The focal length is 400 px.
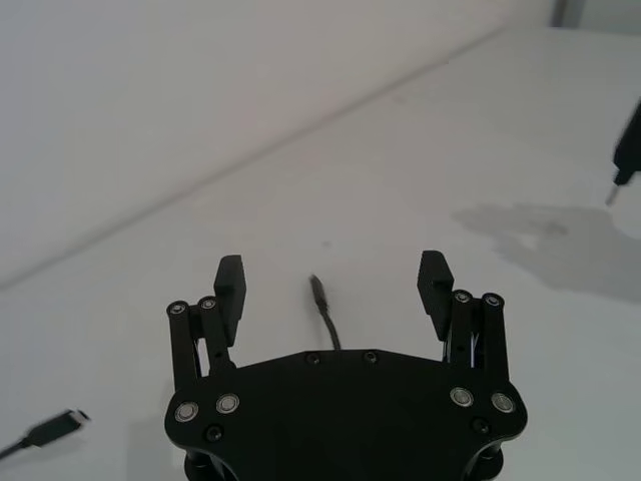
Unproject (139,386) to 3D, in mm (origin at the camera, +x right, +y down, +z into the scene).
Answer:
(-168, 140, 362)

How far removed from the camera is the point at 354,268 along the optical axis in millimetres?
398

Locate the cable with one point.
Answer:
[326,314]

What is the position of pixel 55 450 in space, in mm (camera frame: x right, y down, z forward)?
(-212, 172, 311)

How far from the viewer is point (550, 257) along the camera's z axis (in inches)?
14.11

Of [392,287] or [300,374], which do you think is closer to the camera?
[300,374]

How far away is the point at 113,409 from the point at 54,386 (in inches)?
2.72

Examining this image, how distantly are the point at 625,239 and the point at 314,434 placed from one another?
395 millimetres

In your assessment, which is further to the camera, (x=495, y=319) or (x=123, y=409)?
(x=123, y=409)

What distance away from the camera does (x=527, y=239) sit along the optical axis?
0.378 meters

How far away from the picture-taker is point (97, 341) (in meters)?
0.399

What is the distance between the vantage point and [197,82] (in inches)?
18.21

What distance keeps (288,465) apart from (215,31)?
1.517 feet

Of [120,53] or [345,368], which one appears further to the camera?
[120,53]

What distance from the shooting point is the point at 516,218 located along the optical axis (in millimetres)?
402

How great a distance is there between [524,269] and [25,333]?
0.498 m

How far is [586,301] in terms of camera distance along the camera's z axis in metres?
0.323

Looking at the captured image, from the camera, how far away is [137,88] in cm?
42.4
